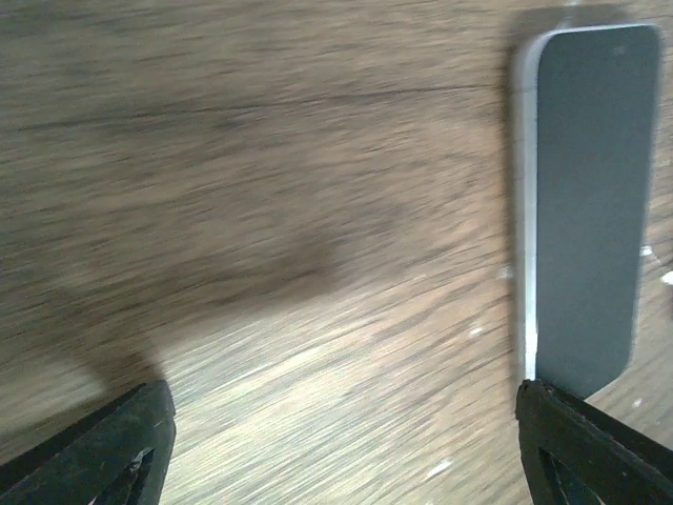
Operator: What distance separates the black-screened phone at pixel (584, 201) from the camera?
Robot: About 15.0 cm from the camera.
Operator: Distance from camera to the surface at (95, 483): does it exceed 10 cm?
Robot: No.
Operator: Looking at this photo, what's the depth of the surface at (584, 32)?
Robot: About 13.0 cm from the camera.
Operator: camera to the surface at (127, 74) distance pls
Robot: I'd estimate 8.1 cm.
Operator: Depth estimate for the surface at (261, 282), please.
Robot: Close to 10.4 cm.
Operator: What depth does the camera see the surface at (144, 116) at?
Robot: It's about 8.4 cm away.
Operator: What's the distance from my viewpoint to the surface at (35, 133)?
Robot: About 7.6 cm.
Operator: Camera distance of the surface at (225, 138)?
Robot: Roughly 9.3 cm from the viewpoint.
